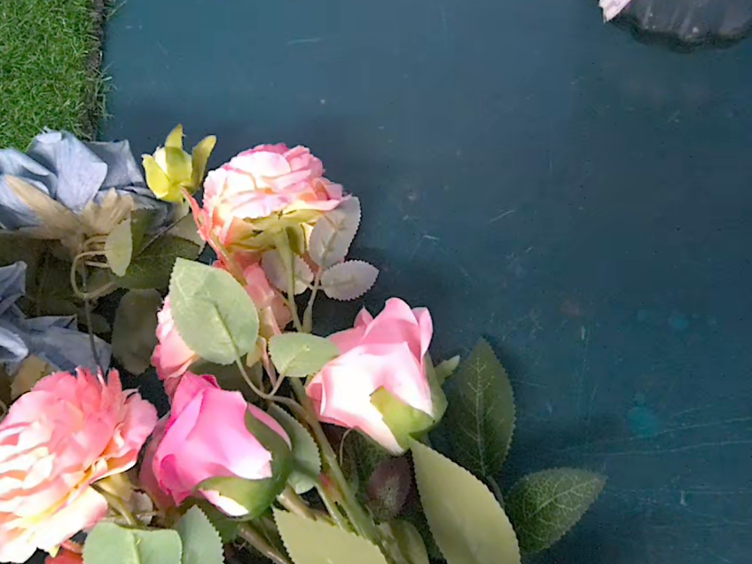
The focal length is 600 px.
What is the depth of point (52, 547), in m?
0.23
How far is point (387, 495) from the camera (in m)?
0.27
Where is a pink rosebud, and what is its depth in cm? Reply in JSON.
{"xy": [380, 350], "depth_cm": 25.7}
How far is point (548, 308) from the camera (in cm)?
29.2
